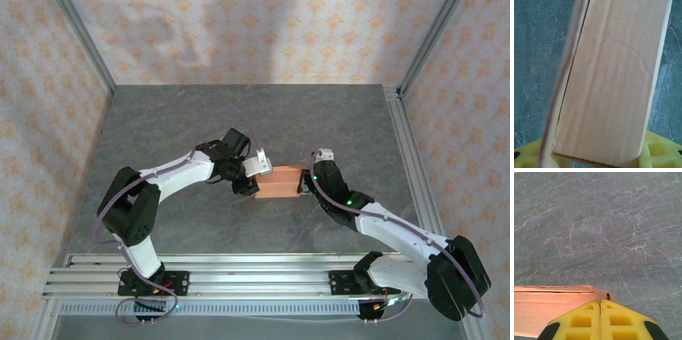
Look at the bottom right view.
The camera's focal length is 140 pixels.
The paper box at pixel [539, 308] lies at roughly 12.8cm from the camera.
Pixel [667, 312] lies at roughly 18.5cm from the camera.
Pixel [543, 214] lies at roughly 36.8cm from the camera.
